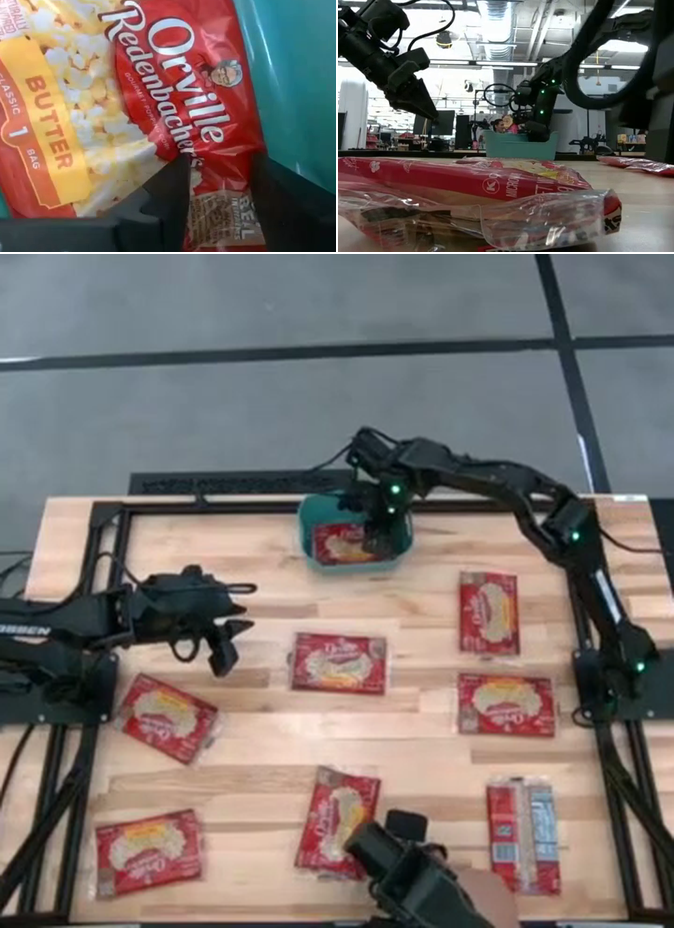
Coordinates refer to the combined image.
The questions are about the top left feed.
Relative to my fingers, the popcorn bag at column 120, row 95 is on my left.
